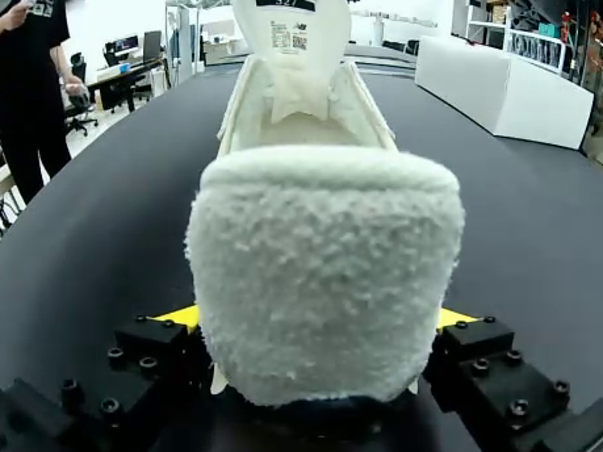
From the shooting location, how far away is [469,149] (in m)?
0.316

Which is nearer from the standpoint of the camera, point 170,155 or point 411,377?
point 411,377

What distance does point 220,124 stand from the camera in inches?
14.63

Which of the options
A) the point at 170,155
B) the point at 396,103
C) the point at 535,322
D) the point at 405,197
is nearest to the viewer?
the point at 405,197

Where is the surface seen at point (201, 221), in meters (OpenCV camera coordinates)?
(-0.022, -0.001, 0.057)

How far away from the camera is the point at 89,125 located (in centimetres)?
295.4

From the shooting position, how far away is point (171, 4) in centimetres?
120.4

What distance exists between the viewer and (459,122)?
1.309 feet

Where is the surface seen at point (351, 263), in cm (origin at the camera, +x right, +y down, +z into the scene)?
(1.0, 0.7, 5.3)

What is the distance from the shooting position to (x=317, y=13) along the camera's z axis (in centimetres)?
11.6

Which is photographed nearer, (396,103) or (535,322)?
(535,322)

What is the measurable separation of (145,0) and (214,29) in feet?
5.351

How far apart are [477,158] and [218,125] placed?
0.358 m

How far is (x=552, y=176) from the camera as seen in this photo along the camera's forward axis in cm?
26.6

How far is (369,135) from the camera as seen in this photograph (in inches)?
4.95

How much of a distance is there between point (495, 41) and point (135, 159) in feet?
16.668

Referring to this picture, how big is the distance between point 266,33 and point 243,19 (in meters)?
0.015
